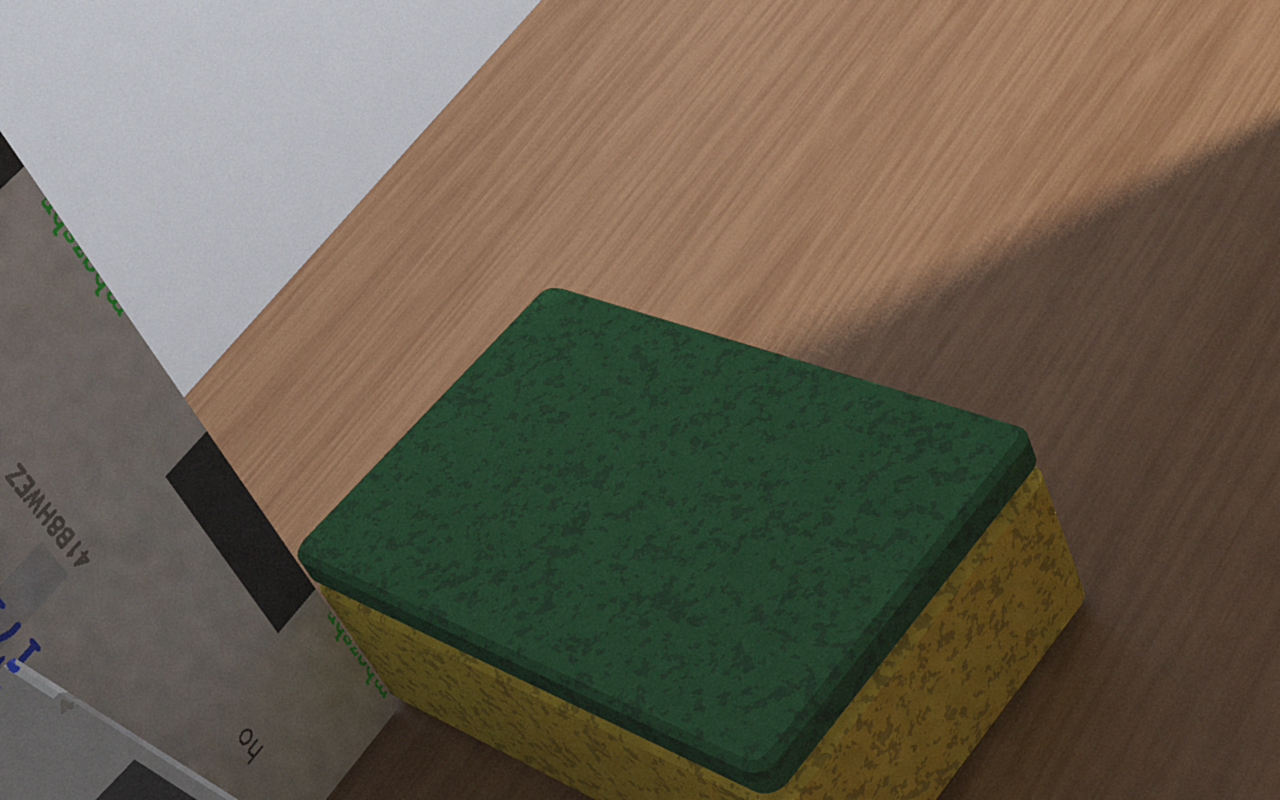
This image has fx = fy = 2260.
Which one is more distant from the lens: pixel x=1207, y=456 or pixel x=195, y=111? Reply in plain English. Pixel x=195, y=111, by depth.
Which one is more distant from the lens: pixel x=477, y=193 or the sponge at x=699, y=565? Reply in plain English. Pixel x=477, y=193, by depth.
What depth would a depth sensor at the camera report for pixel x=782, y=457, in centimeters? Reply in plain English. Close to 28.6 cm.
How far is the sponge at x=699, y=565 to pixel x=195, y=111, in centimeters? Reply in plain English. roughly 38.6 cm
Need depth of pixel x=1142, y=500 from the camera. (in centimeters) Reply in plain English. About 30.3 cm.
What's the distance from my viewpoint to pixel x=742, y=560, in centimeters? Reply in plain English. Around 27.5 cm.
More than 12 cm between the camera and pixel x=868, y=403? yes
